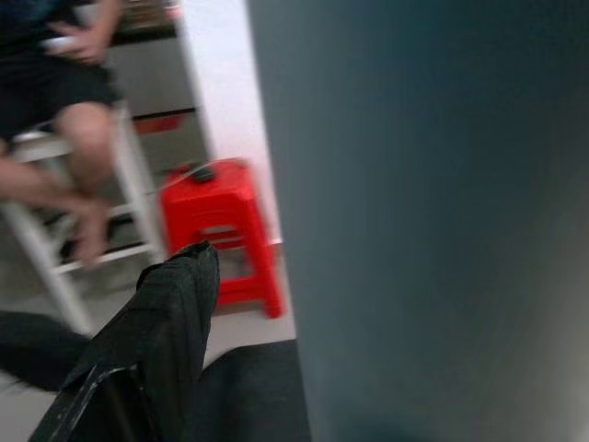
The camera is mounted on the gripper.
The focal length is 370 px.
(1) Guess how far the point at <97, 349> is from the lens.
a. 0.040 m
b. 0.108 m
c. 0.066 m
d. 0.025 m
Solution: c.
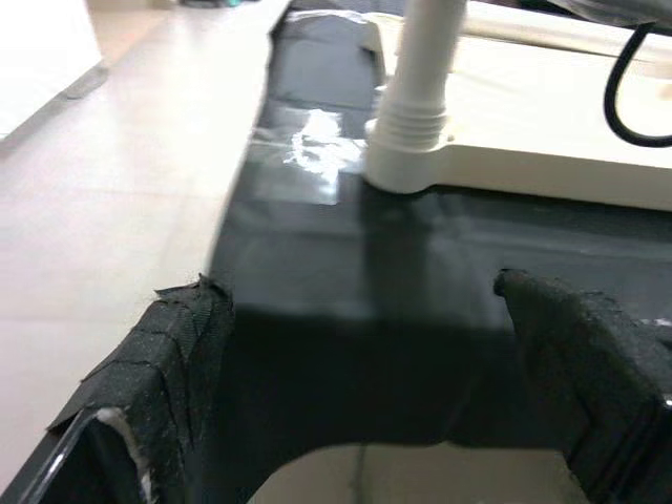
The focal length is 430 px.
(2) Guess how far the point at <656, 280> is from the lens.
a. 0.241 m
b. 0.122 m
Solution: a.
